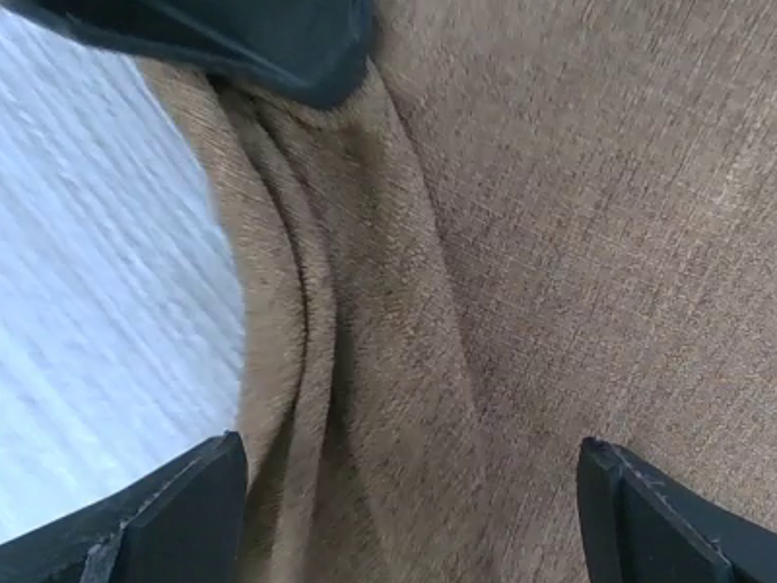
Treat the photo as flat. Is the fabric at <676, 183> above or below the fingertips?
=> In the photo, the fabric at <676, 183> is above the fingertips.
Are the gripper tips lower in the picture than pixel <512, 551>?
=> No.
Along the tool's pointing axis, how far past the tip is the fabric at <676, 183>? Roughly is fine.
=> The fabric at <676, 183> is 7 cm ahead.
